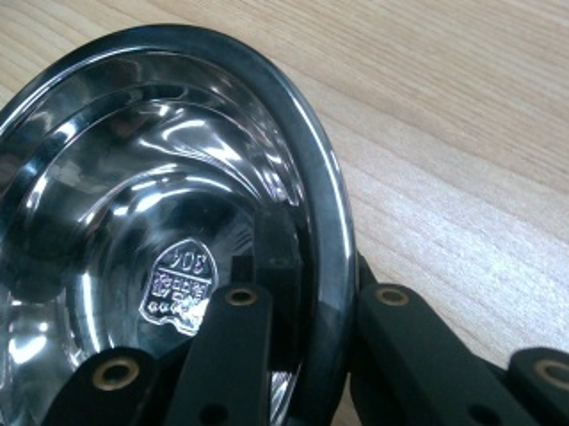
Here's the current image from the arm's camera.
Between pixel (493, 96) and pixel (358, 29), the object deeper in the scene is pixel (358, 29).
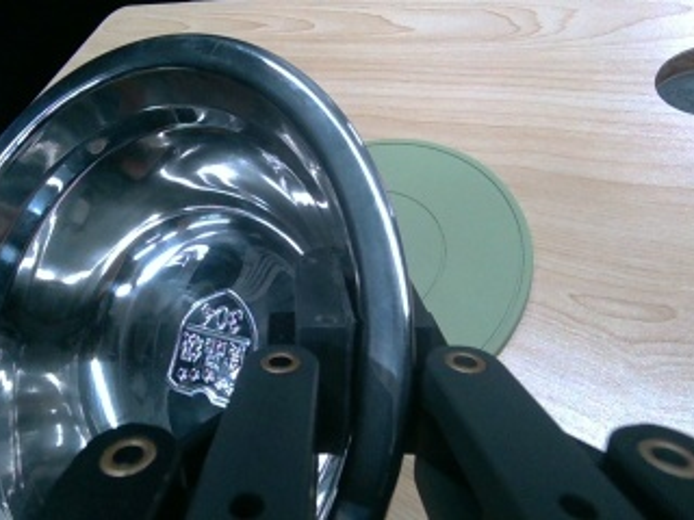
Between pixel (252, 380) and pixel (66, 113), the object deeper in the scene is pixel (66, 113).
